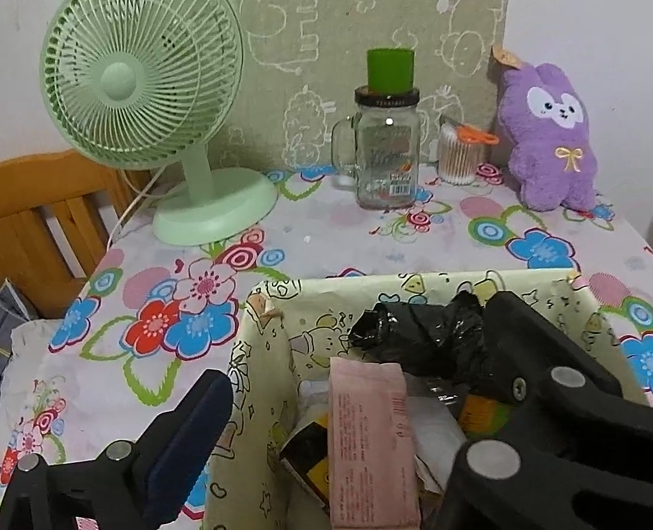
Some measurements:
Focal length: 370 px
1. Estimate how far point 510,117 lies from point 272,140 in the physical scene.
13.5 inches.
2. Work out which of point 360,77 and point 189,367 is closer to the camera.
Point 189,367.
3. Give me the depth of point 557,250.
13.8 inches.
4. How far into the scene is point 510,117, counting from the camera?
16.4 inches.
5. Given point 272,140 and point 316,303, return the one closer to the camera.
Point 316,303.
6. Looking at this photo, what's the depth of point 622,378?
5.2 inches.
